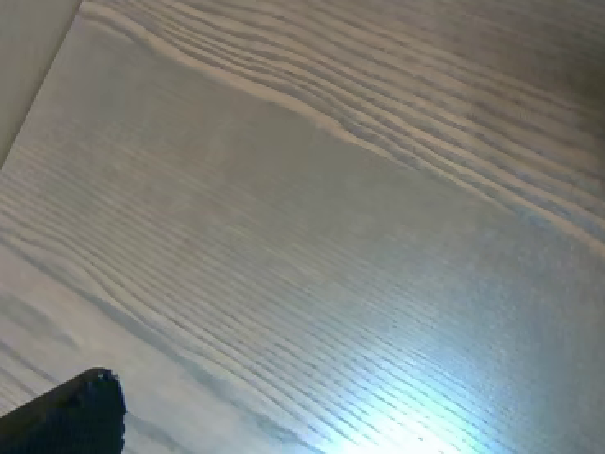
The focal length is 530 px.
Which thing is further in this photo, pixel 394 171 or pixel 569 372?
pixel 394 171

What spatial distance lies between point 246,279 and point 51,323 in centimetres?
16.2

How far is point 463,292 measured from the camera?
326mm

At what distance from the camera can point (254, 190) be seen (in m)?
0.380

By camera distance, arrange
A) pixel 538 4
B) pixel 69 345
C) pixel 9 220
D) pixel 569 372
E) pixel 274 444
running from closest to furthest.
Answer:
pixel 569 372
pixel 538 4
pixel 274 444
pixel 69 345
pixel 9 220

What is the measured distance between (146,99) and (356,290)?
0.218m

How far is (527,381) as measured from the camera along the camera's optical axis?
309mm

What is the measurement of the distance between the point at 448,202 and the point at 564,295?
0.090 m

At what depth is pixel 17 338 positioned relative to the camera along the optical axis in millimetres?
436

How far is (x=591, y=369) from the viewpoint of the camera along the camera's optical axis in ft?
0.976

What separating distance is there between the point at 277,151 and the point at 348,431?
0.192 m

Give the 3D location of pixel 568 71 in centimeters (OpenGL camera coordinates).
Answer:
(16.7, 9.8, -31.4)

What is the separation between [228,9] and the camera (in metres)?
0.400

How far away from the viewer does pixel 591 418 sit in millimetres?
294

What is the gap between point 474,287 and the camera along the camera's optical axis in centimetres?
32.4

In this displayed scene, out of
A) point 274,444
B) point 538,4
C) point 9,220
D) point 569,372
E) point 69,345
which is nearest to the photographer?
point 569,372

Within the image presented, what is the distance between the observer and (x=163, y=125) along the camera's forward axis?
1.344 feet

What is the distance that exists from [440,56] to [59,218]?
31.0cm

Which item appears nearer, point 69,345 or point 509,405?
point 509,405

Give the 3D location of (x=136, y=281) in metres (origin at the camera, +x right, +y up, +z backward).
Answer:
(-0.119, -0.039, -0.405)

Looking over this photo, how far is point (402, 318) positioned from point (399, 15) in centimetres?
20.4

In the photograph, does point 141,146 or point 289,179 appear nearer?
point 289,179

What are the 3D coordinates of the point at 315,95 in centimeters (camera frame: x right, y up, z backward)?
(1.0, 9.2, -37.0)
